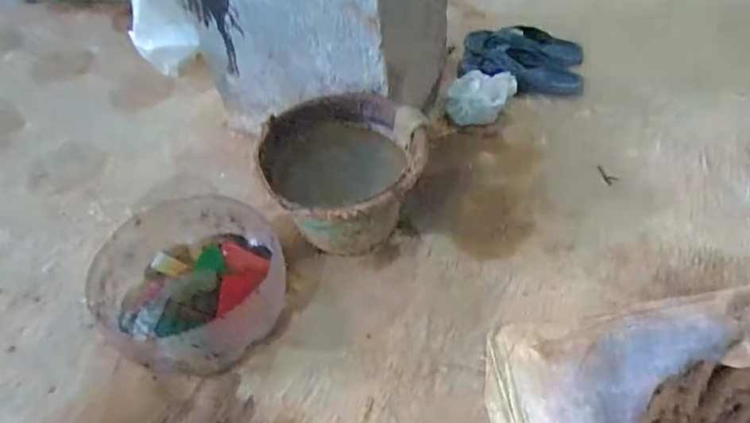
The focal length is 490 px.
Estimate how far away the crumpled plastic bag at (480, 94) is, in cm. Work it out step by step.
Opposite edges: (446, 92), (517, 91)
Physical size ~ 13.6 cm
Size in pixels = sqrt((517 - 446)**2 + (92 - 91)**2) = 71 px
Distance = focal length * physical size / size in pixels = 490 * 13.6 / 71 = 93.9 cm
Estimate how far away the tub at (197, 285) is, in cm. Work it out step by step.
Opposite edges: (85, 285), (286, 285)
Physical size ~ 28.3 cm
Size in pixels = 286 - 85 = 201 px
Distance = focal length * physical size / size in pixels = 490 * 28.3 / 201 = 69.0 cm
